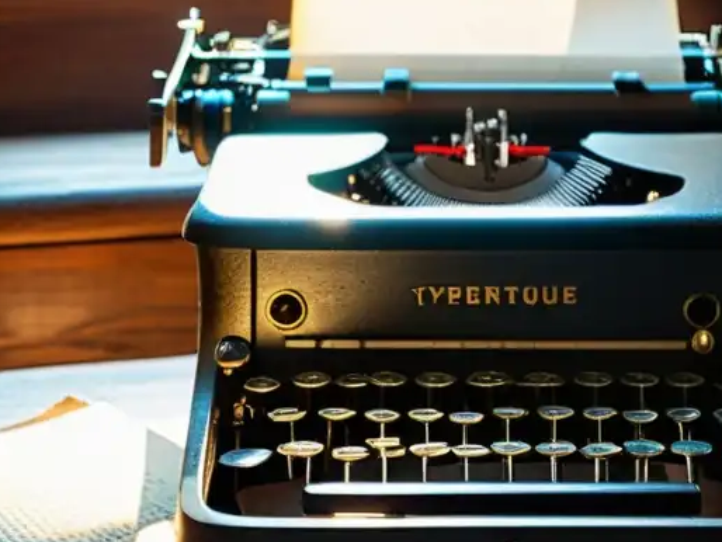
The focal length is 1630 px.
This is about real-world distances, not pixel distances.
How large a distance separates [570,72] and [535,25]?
0.05 metres

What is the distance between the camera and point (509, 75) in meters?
1.21

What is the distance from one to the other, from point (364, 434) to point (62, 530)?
0.57 feet

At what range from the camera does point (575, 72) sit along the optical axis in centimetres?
120

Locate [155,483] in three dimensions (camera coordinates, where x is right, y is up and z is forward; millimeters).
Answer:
(-121, -125, 981)

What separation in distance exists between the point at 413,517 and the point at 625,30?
0.52 meters

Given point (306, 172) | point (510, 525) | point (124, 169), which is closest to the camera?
point (510, 525)

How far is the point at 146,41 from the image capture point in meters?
1.70

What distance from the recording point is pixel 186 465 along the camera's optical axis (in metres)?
0.88

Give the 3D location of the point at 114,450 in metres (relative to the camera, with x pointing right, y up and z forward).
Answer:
(-0.15, -0.11, 1.03)

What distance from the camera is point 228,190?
0.97 metres

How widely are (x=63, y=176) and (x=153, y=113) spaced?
1.17ft

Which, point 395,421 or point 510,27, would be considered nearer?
point 395,421

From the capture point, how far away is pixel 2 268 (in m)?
1.37

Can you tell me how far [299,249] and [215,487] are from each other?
14 cm

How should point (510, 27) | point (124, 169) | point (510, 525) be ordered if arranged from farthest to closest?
1. point (124, 169)
2. point (510, 27)
3. point (510, 525)

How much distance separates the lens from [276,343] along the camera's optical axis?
3.11 feet

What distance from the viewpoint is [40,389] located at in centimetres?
120

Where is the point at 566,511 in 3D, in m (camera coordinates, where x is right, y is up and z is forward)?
(0.11, -0.12, 0.83)

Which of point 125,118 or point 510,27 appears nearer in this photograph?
point 510,27

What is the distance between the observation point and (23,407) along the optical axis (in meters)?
1.16

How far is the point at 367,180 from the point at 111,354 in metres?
0.39

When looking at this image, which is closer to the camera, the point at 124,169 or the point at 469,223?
the point at 469,223
